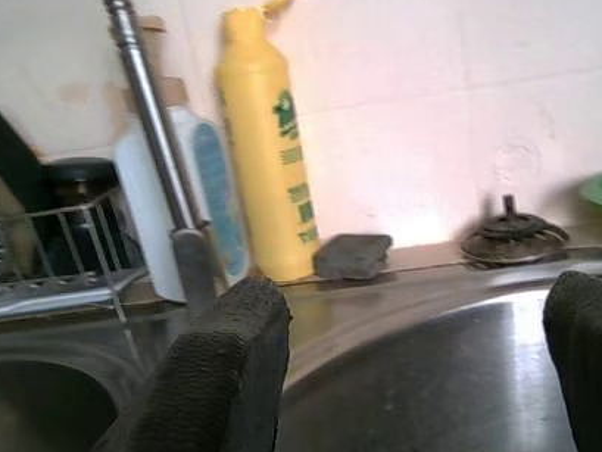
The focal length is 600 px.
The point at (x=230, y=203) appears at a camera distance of 0.435 meters.
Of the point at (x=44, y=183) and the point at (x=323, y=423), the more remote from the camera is the point at (x=44, y=183).
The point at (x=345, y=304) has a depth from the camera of 0.403 meters.
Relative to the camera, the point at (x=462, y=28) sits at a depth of 0.425 meters.
